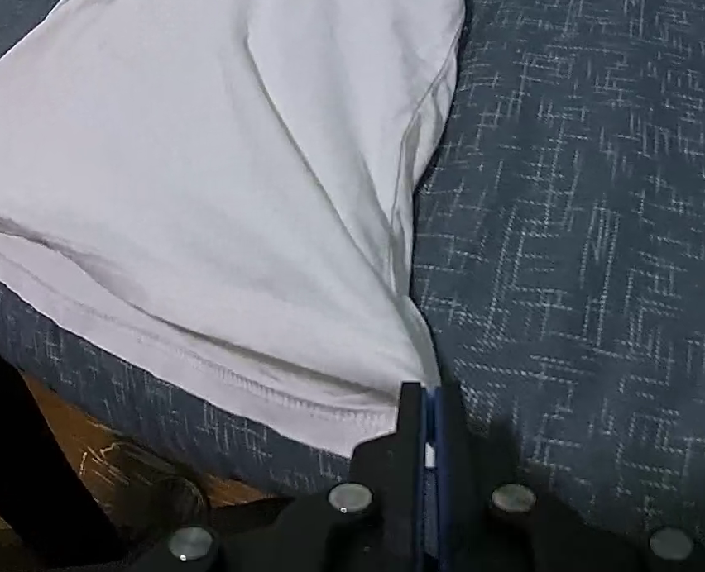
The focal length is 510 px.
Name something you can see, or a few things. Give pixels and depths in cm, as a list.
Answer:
- bed (676,197): 15.4 cm

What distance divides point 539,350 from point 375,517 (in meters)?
0.091

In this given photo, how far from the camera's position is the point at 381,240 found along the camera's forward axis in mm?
176

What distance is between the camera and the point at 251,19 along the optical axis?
25.6 centimetres

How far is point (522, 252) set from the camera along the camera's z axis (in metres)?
0.165

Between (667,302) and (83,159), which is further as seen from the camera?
(83,159)

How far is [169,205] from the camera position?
206 mm

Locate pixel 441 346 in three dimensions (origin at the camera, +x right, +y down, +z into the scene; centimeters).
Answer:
(2.9, 2.0, 16.2)

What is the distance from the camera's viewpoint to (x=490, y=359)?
155mm

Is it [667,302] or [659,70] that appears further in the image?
[659,70]

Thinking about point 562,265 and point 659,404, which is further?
point 562,265

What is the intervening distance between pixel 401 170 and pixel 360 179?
0.63 inches

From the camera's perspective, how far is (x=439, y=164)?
190 mm

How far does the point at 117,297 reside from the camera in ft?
0.671

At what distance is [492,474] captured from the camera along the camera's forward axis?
88 mm

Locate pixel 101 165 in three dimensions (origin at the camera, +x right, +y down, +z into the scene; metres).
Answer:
(-0.131, -0.059, 0.235)

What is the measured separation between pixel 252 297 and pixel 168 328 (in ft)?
0.150

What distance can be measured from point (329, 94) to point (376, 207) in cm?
6.5
